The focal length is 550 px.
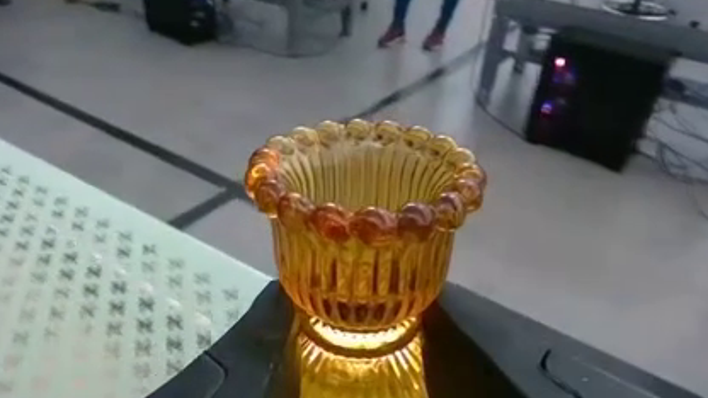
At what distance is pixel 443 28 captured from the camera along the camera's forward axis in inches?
133.00

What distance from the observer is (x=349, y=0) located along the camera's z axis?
3.446m

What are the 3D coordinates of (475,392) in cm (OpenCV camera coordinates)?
(1.7, 2.7, 7.9)

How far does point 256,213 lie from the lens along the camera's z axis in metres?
1.928

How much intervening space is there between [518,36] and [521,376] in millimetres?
3018

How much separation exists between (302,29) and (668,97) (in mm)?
1916

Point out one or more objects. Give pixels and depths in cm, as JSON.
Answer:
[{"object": "amber candle stick holder", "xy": [363, 228], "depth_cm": 8.3}]

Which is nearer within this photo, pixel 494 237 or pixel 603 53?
pixel 494 237

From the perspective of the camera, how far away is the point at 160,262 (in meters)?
0.236

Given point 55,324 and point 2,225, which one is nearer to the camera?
point 55,324

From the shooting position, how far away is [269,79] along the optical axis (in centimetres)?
289.0

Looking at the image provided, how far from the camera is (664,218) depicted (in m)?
2.137

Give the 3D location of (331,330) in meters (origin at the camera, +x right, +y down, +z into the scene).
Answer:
(-0.004, 0.023, 0.096)

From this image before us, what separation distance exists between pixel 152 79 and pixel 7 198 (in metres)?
2.720

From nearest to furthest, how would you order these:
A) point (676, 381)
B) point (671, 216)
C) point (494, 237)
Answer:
point (676, 381) < point (494, 237) < point (671, 216)

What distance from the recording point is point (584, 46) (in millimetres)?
2297

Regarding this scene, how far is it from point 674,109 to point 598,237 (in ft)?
3.995

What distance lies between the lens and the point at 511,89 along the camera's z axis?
3.020 metres
